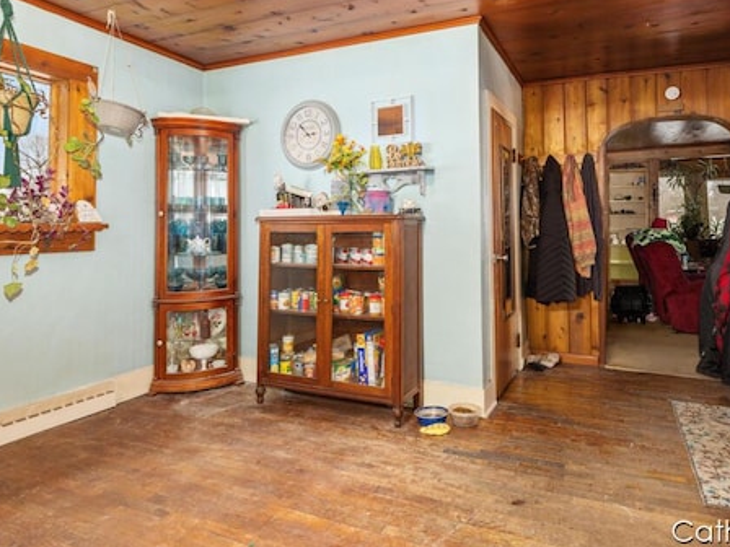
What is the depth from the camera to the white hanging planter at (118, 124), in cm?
251.2
